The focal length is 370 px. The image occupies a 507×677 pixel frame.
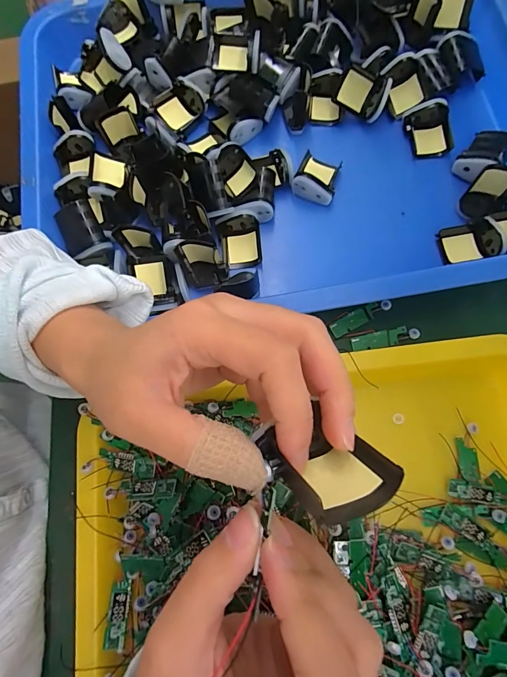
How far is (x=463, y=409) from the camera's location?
0.273 m

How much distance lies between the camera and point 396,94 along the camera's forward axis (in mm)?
342

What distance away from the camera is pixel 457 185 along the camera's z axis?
1.056 ft

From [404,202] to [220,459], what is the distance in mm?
294

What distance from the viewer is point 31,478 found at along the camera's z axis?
11.47 inches

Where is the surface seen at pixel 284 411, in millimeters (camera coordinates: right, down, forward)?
(10, 24, 123)

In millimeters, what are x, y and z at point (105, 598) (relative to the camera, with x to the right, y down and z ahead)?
(-94, 165, 237)

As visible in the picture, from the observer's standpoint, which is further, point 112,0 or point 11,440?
point 112,0

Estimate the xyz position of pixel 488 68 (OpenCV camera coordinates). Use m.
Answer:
(0.216, -0.248, 0.344)

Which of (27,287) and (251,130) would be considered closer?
(27,287)

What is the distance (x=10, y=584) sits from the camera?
0.236 meters

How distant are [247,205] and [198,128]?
10.4cm

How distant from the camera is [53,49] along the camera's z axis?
35.8 centimetres

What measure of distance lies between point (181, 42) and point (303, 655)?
453 mm

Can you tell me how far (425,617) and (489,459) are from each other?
0.373 feet

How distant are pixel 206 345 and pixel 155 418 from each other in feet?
0.102

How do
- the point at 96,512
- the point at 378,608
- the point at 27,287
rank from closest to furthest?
the point at 27,287 < the point at 378,608 < the point at 96,512

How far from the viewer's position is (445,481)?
263 millimetres

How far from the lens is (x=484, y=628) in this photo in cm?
22.5

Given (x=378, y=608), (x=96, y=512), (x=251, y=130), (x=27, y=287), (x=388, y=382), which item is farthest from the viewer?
(x=251, y=130)

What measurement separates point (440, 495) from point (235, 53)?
40.2cm

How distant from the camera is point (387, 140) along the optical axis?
1.118 ft

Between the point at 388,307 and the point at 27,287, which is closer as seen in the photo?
the point at 27,287
